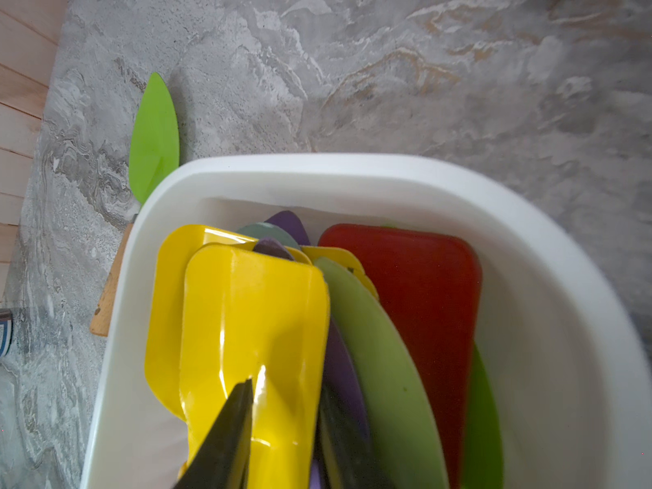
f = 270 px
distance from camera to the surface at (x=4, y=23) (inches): 13.6
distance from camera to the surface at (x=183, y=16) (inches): 8.8
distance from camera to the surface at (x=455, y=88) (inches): 5.1
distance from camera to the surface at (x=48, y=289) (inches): 11.4
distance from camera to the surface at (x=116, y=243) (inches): 9.2
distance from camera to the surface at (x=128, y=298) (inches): 4.7
